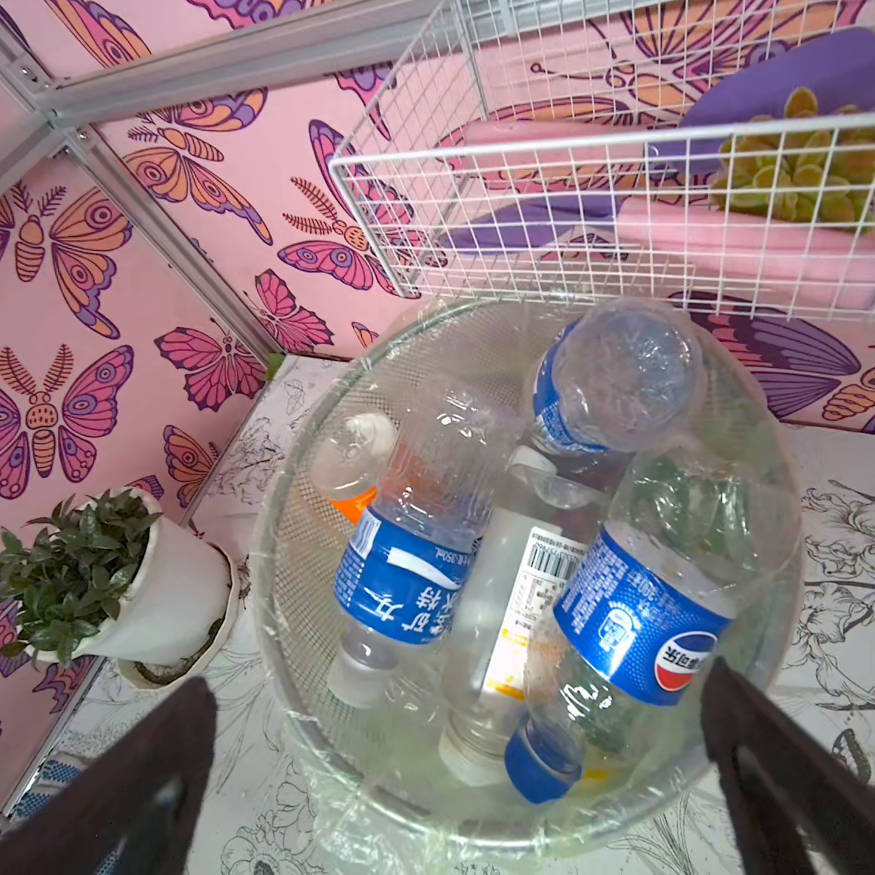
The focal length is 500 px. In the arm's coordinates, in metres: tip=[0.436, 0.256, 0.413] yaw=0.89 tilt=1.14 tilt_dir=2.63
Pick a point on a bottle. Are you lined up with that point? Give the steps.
Bottle: at (404, 568)
Going straight down, the gripper lands at: (573, 771)
Offset right in the image ≈ -0.065 m
Offset up in the image ≈ 0.074 m
Image right, in the arm's axes = (cos(yaw), sin(yaw)) = (cos(0.89), sin(0.89)) = (0.629, 0.777)
Image up, in the arm's axes = (-sin(yaw), cos(yaw)) = (-0.777, 0.629)
Move = offset right × image right + offset up × image up = -0.065 × (0.629, 0.777) + 0.074 × (-0.777, 0.629) = (-0.098, -0.004) m
Goal = tip + move = (0.436, 0.256) + (-0.098, -0.004) = (0.338, 0.252) m
Distance to move = √((-0.098)² + (-0.004)²) = 0.098 m
Lined up (within 0.02 m)? 0.098 ≥ 0.02, so no
